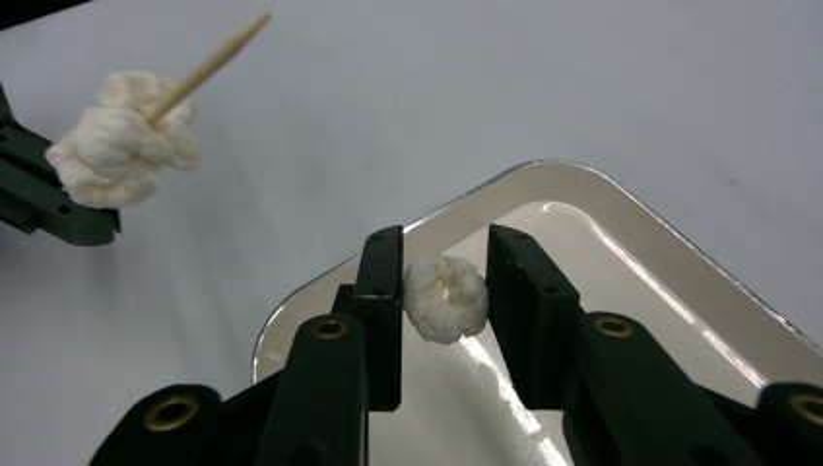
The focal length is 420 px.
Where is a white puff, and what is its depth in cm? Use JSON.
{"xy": [443, 292], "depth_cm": 8.6}
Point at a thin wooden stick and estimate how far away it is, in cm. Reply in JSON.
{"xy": [179, 90], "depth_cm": 9.3}
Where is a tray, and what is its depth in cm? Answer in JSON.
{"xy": [641, 276], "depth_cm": 15.6}
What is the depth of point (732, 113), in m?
0.197
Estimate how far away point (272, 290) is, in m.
0.173
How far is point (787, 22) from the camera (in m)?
0.227
